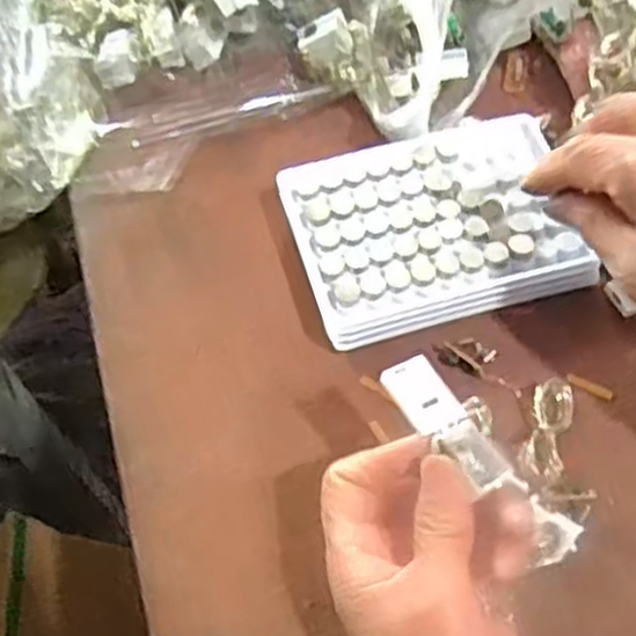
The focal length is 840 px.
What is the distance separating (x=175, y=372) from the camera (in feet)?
1.269

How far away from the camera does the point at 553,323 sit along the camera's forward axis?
389 millimetres

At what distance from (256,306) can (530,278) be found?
0.128 m

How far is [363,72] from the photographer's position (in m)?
0.456

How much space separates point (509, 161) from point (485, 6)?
0.113 meters

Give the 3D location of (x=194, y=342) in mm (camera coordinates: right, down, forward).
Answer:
(-55, 13, 396)

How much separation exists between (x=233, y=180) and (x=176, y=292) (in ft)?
0.234

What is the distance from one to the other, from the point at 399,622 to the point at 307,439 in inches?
4.81

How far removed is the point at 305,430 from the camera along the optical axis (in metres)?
0.369

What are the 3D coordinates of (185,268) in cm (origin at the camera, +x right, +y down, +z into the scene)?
(-6.2, -2.1, 42.4)

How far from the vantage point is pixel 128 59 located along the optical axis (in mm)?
494

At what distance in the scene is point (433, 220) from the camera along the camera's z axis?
0.397m

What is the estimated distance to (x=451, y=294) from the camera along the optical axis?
1.263ft

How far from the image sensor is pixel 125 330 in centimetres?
40.3

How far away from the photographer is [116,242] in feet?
1.423

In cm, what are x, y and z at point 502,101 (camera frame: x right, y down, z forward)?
(10.2, -11.3, 47.8)

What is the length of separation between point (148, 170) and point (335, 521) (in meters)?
0.233

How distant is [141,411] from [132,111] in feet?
0.582
